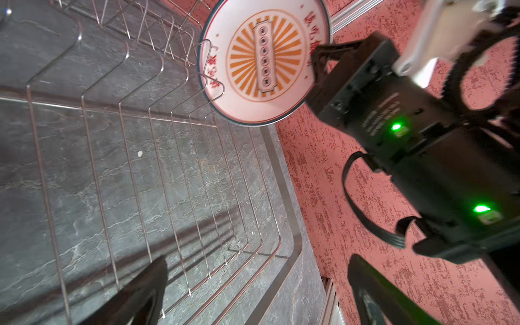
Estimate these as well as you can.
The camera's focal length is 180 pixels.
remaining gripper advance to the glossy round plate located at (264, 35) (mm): 226
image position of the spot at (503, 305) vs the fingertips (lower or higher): lower
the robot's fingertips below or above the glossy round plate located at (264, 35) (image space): below
